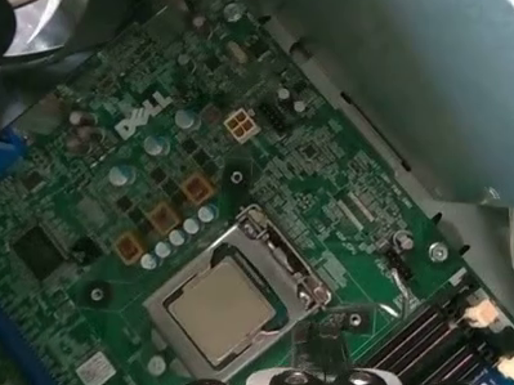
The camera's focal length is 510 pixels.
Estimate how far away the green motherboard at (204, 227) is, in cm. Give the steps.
True size ≈ 16.2 cm
Edges: (44, 365), (341, 112)
Size in the image = √((341 − 44)² + (365 − 112)²) = 390 px
Depth = focal length × true size ÷ size in the image = 510 × 16.2 ÷ 390 = 21.2 cm
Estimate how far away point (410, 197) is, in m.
0.211
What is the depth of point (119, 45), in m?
0.221
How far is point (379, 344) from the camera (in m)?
0.204
